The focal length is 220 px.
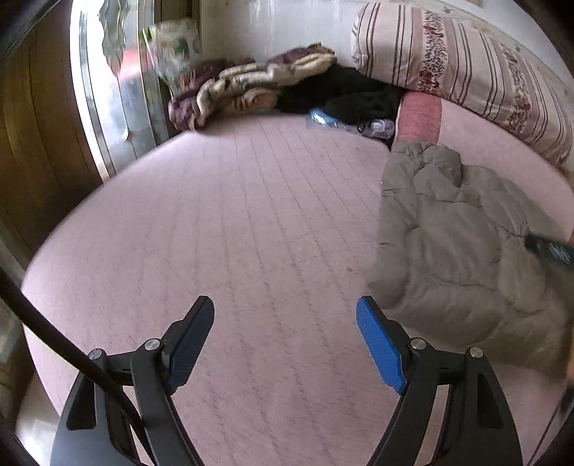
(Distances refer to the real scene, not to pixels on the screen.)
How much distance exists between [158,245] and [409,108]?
0.631m

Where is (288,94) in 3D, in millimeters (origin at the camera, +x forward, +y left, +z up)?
(575, -8, 447)

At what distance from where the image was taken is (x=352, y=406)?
13.1 cm

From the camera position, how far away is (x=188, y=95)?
0.544 m

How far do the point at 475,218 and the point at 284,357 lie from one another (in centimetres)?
22.3

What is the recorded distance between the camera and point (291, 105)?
0.580 m

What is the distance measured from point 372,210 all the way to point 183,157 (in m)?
0.375

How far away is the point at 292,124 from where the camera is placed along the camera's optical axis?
1.697 feet

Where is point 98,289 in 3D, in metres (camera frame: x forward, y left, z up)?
(0.179, 0.213, -0.057)

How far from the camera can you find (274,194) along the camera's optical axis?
31.4 cm

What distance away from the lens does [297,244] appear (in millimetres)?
250

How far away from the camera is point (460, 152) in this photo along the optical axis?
38.2 cm

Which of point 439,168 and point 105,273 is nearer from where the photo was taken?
point 105,273

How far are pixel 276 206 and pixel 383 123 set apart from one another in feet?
1.449

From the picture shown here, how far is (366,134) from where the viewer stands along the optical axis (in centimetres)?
50.5

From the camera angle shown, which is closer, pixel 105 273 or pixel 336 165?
pixel 105 273

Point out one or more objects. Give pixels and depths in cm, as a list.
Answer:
- bed [222,222]: 26.8 cm

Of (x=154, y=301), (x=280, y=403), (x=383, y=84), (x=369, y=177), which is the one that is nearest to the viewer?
(x=280, y=403)
